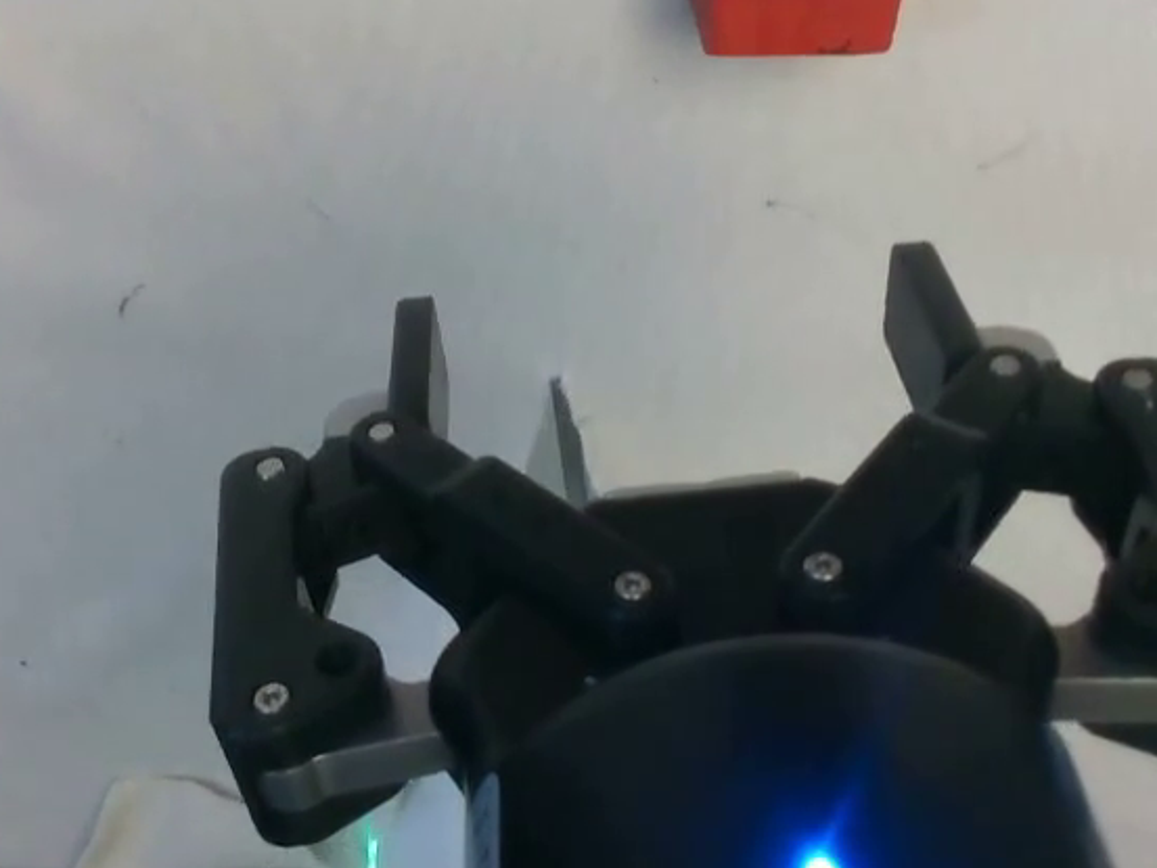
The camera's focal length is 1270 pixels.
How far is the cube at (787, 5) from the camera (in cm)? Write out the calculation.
Real size ~ 5.6 cm
Opposite edges: (691, 5), (900, 5)
Size in the image = 900 - 691 = 209 px
Depth = focal length * real size / size in the image = 1270 * 5.6 / 209 = 34.0 cm
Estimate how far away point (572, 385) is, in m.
0.478
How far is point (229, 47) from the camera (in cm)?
39.4
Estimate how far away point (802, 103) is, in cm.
40.6
